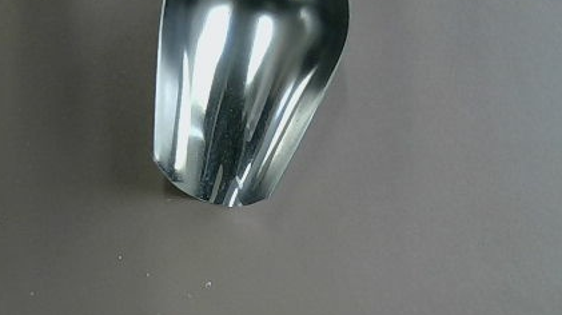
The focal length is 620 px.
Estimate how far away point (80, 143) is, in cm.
35.4
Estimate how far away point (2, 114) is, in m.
0.353
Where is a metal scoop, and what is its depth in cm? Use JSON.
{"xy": [244, 59], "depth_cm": 33.2}
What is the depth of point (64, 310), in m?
0.354
